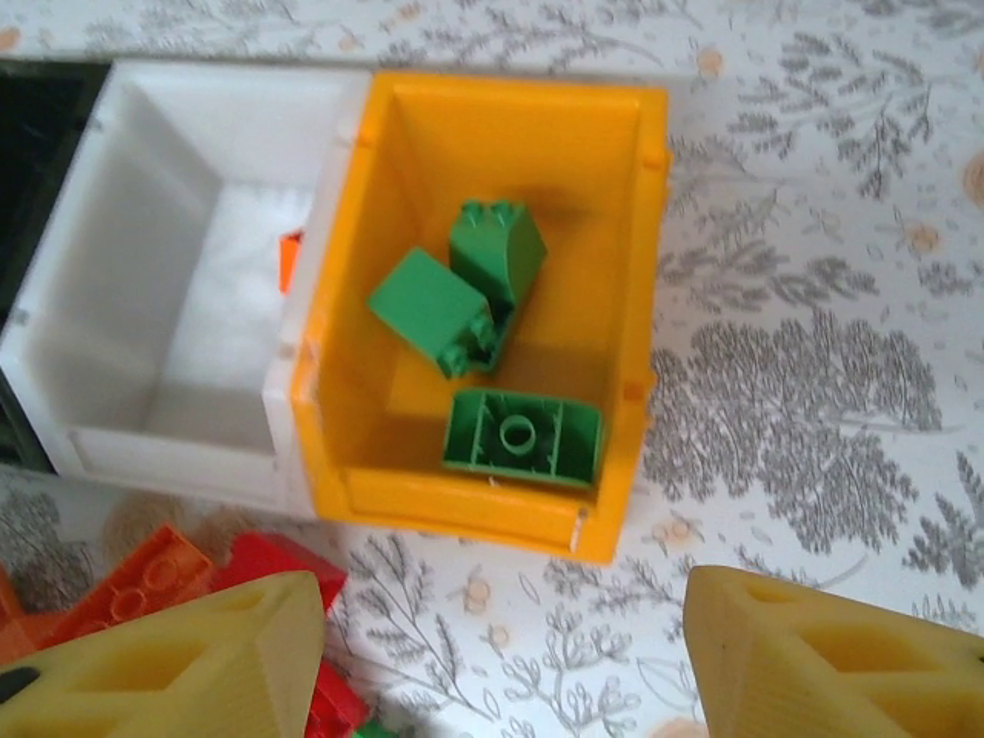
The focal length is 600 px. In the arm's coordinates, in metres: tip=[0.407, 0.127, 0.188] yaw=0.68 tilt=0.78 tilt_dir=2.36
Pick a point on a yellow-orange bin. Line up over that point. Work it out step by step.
Yellow-orange bin: pixel (506, 139)
Where the gripper would land: (547, 585)
Offset right in the picture ≈ -0.006 m
Offset up in the picture ≈ 0.180 m
Picture right, in the arm's axes = (cos(yaw), sin(yaw)) = (cos(0.68), sin(0.68)) = (0.778, 0.629)
Picture up, in the arm's axes = (-sin(yaw), cos(yaw)) = (-0.629, 0.778)
Move = offset right × picture right + offset up × picture up = -0.006 × (0.778, 0.629) + 0.180 × (-0.629, 0.778) = (-0.118, 0.136) m
Target = tip + move = (0.407, 0.127) + (-0.118, 0.136) = (0.289, 0.263) m
Distance to move = √((-0.118)² + 0.136²) = 0.180 m
Lined up already (within 0.02 m)? 0.180 ≥ 0.02, so no
